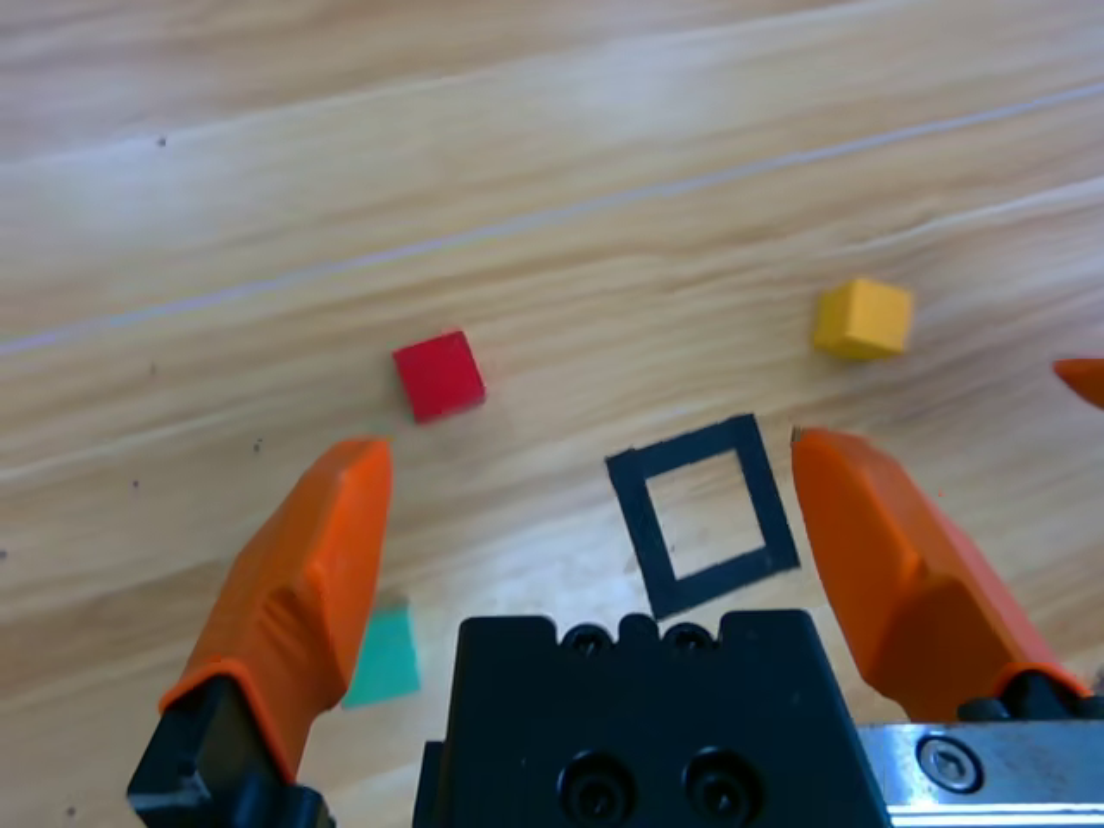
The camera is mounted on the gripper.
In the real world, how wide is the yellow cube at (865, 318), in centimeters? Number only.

5.5

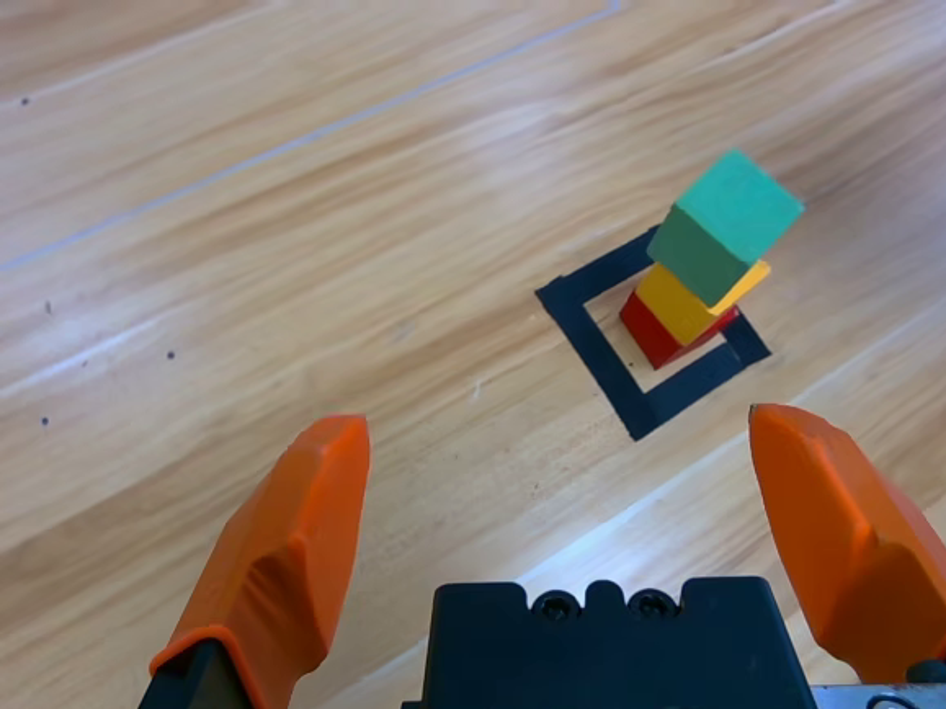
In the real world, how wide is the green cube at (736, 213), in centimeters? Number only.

5.5

